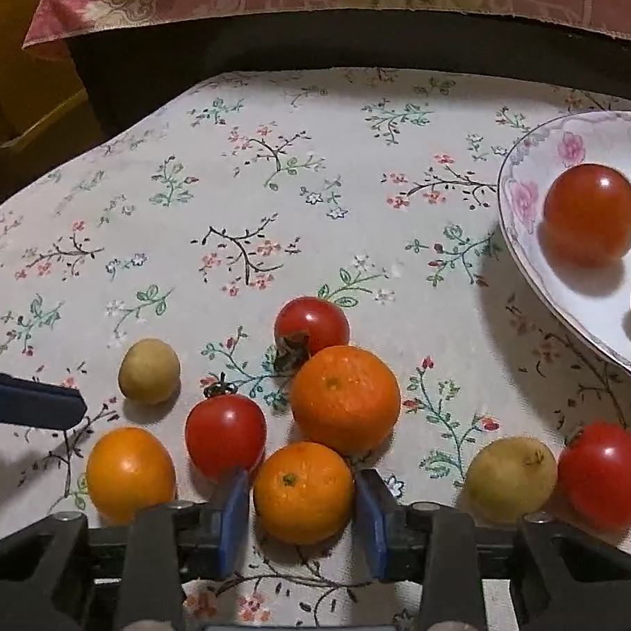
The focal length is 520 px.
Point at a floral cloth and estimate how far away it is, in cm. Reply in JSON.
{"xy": [347, 187], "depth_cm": 25.8}
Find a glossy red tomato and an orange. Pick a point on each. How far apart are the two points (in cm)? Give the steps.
Glossy red tomato: pixel (605, 475), depth ~ 12.9 cm
Orange: pixel (304, 485), depth ~ 13.9 cm
Offset in the image plane ~ 8.8 cm
Depth offset = 13.9 - 12.9 = 1.0 cm
Straight-line distance = sqrt(offset in the image plane**2 + depth offset**2) = sqrt(8.8**2 + 1.0**2) = 8.9 cm
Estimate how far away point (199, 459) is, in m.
0.167
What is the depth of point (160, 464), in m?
0.164
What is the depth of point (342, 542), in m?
0.159
